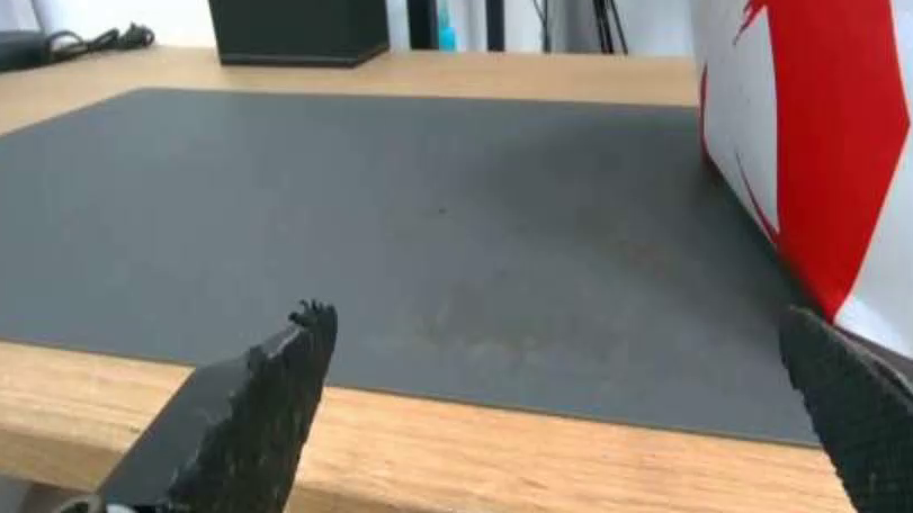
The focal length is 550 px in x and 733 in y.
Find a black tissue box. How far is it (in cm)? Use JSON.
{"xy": [282, 12], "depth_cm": 71.4}
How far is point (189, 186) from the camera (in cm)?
44.3
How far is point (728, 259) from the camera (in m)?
0.338
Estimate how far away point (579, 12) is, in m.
2.746
